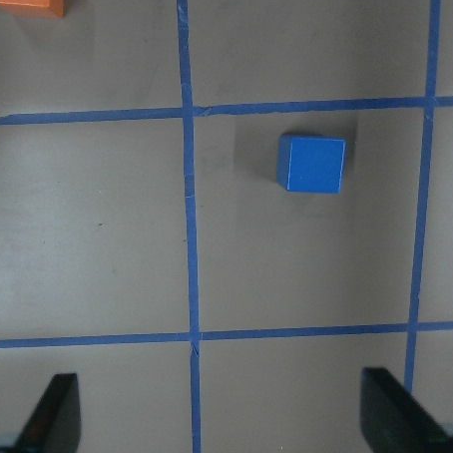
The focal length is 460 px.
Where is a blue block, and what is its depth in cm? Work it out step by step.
Position in the image: (310, 161)
Opposite edges: (278, 161), (342, 167)
Apparent size = sqrt((342 - 278)^2 + (167 - 161)^2) = 64 px
Actual size: about 5.9 cm
Depth = focal length * actual size / apparent size = 460 * 5.9 / 64 = 42.4 cm
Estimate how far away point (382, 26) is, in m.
0.438
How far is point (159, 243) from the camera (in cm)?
48.2
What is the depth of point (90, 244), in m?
0.481
